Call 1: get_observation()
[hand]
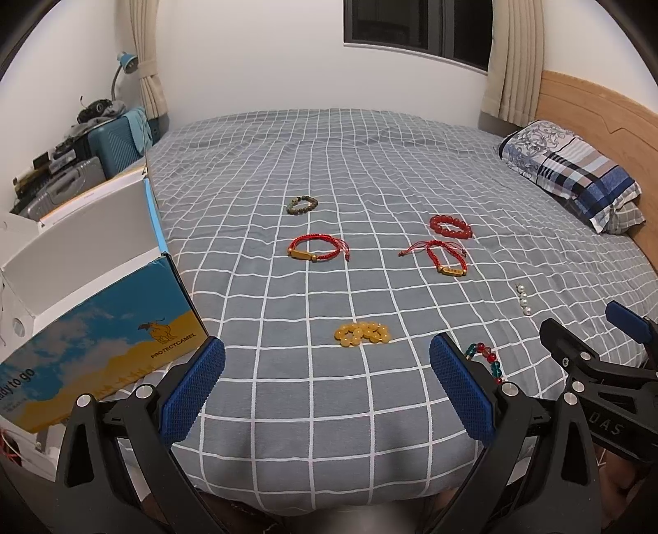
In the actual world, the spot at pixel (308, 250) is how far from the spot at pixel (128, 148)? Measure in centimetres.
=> 114.3 centimetres
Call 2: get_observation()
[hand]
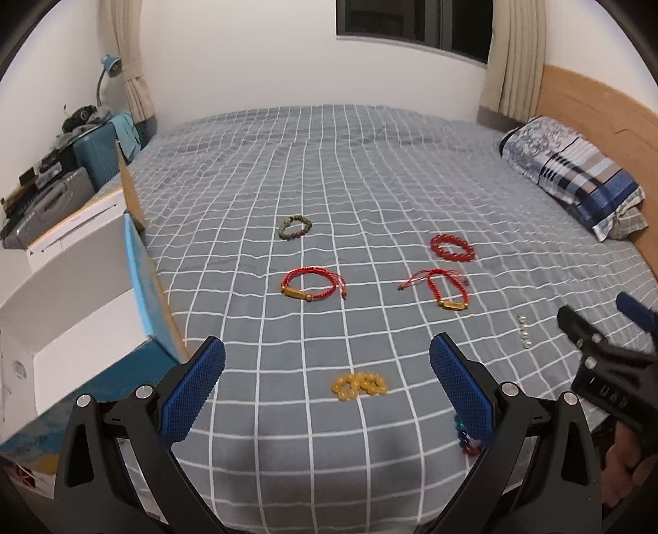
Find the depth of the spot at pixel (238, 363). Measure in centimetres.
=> 25.3 centimetres
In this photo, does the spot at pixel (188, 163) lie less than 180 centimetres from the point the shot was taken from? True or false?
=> True
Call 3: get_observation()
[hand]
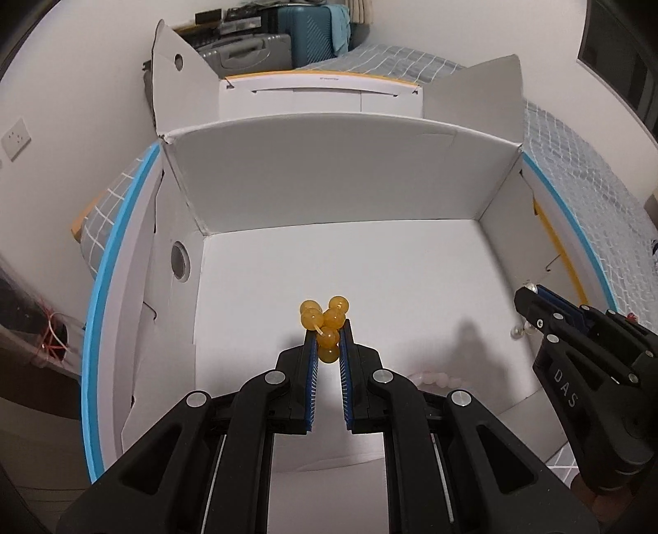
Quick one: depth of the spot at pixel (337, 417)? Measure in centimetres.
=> 16.8 centimetres
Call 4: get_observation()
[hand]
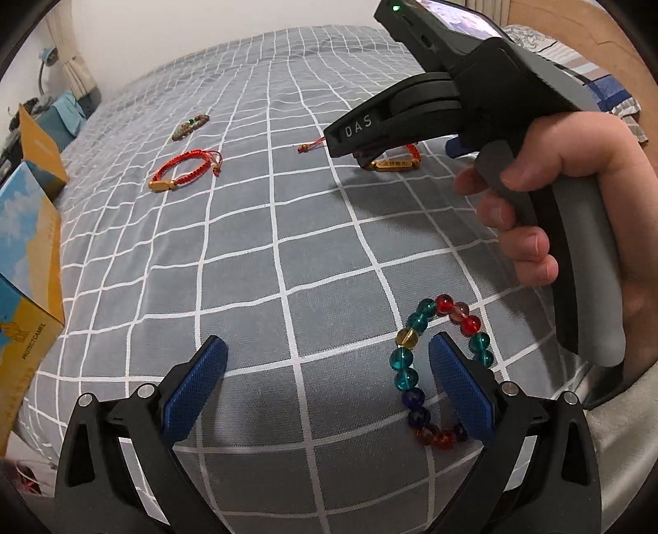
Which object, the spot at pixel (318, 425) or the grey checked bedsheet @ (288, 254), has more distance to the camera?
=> The grey checked bedsheet @ (288, 254)
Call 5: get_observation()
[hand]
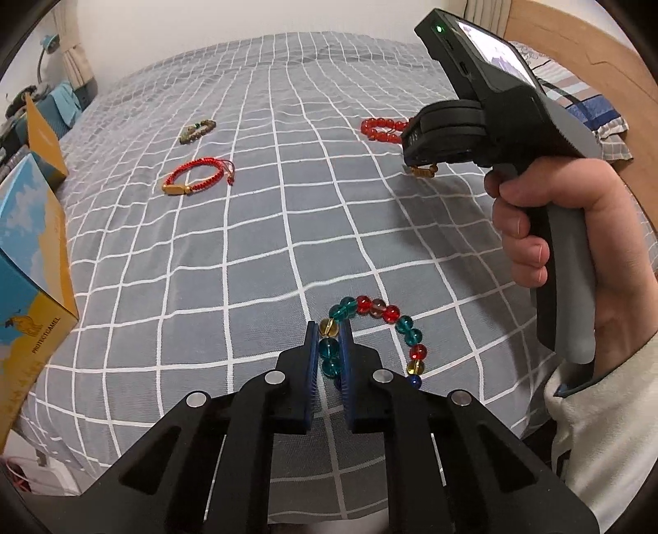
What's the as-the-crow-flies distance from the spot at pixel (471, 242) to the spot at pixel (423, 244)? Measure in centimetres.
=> 5.2 centimetres
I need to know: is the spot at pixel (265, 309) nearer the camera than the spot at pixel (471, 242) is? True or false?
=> True
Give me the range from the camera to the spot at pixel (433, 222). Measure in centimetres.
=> 20.3 centimetres
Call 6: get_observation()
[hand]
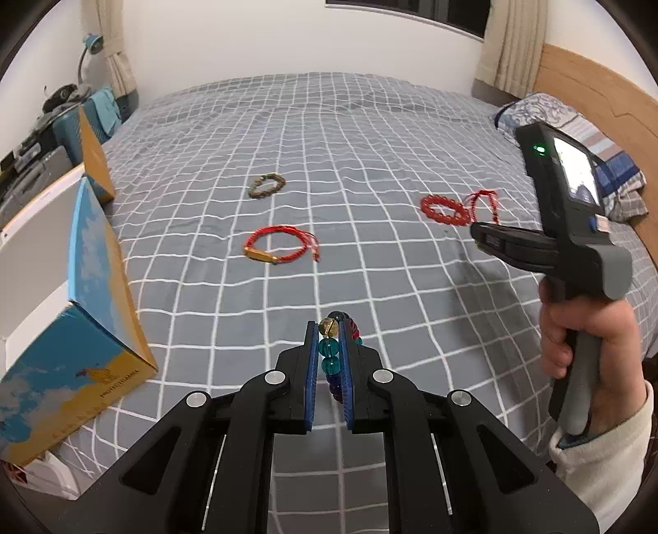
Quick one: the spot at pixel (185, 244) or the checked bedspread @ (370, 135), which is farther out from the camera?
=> The checked bedspread @ (370, 135)
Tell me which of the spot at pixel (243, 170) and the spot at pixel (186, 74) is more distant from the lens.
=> The spot at pixel (186, 74)
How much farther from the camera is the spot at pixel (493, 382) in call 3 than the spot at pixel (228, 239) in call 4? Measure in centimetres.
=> 2.7 centimetres
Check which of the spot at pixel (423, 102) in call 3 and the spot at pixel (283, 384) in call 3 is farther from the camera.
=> The spot at pixel (423, 102) in call 3
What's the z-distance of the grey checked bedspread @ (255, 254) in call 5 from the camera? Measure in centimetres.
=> 17.7 centimetres
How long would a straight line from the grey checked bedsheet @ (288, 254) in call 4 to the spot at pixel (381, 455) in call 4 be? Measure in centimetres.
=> 11.3 centimetres
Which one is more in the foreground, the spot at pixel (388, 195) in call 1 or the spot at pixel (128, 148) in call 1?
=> The spot at pixel (388, 195) in call 1
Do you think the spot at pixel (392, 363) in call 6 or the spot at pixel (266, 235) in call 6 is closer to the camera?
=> The spot at pixel (392, 363) in call 6
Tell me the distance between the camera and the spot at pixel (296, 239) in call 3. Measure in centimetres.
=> 24.6 centimetres
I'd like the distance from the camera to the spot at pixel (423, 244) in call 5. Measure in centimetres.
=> 18.7 centimetres
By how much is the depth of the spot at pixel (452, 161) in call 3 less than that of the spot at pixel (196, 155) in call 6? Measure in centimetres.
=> 27.1 centimetres
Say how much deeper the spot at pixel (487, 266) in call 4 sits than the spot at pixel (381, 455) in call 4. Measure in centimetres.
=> 4.9 centimetres
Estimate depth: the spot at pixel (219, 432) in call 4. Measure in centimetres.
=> 8.7 centimetres
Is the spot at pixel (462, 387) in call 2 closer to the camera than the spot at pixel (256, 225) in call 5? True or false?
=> True
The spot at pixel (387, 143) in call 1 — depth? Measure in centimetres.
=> 87.0 centimetres
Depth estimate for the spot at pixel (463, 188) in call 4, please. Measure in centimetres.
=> 12.5 centimetres
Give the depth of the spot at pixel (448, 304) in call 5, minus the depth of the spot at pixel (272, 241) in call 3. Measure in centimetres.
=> -8.7 centimetres
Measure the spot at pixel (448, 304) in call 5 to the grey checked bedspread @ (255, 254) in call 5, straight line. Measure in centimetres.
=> 13.9 centimetres
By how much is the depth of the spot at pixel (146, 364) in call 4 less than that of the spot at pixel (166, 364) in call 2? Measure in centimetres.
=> 5.9 centimetres
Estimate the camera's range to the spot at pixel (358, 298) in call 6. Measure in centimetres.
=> 24.1 centimetres
